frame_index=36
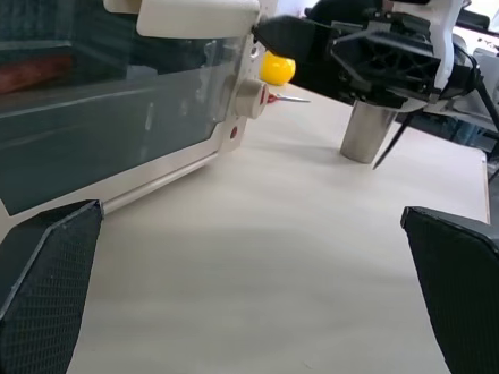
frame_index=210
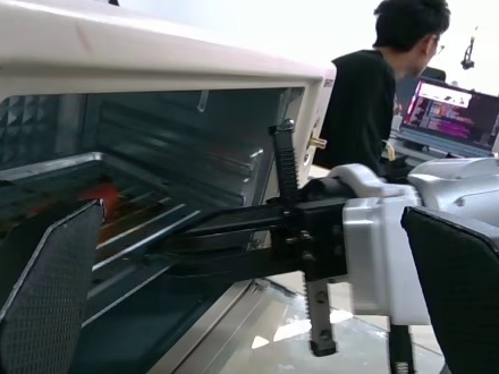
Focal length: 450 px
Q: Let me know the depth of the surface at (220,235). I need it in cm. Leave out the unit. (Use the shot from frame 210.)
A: 22.6
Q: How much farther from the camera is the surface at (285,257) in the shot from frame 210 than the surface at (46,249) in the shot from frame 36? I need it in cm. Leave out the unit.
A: 15.7
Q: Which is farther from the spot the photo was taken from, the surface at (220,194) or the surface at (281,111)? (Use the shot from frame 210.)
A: surface at (220,194)
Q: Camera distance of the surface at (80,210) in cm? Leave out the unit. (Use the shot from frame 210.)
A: 8.8
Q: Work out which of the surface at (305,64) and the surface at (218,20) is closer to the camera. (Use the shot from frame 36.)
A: surface at (218,20)
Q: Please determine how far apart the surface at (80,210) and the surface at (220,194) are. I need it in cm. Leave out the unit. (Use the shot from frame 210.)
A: 29.5
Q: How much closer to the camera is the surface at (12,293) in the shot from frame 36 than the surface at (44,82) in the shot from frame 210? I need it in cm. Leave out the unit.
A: 4.0
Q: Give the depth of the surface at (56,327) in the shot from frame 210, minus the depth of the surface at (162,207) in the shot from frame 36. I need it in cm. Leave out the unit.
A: -30.5
